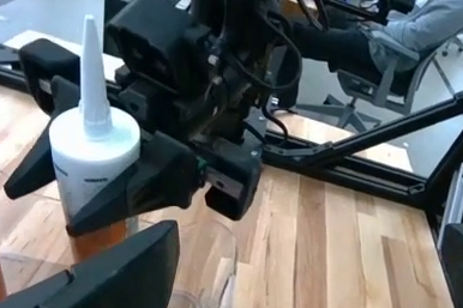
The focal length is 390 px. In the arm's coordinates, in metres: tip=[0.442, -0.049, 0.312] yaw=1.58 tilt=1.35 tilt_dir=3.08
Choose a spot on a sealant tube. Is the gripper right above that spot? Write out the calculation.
Sealant tube: at (90, 161)
Where the gripper would land: below the picture
Offset right in the picture ~ -0.101 m
Offset up in the picture ~ 0.101 m
Picture right, in the arm's axes = (cos(yaw), sin(yaw)) = (cos(1.58), sin(1.58)) = (-0.009, 1.000)
Picture up, in the arm's axes = (-sin(yaw), cos(yaw)) = (-1.000, -0.009)
Move = offset right * picture right + offset up * picture up = -0.101 * (-0.009, 1.000) + 0.101 * (-1.000, -0.009) = (-0.100, -0.102) m
Target = tip + move = (0.442, -0.049) + (-0.100, -0.102) = (0.342, -0.151) m
Length of the move = sqrt((-0.100)**2 + (-0.102)**2) = 0.143 m
Lined up (within 0.02 m)? 0.143 >= 0.02, so no
